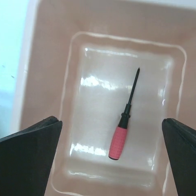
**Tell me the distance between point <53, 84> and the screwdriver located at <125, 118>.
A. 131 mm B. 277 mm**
A

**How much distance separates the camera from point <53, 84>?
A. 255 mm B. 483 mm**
A

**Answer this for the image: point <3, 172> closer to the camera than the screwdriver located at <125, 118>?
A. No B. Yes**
B

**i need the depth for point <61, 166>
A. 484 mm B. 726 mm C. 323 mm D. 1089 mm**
C

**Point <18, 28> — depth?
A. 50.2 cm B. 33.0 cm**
B

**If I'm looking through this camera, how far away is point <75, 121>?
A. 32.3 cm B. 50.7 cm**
A

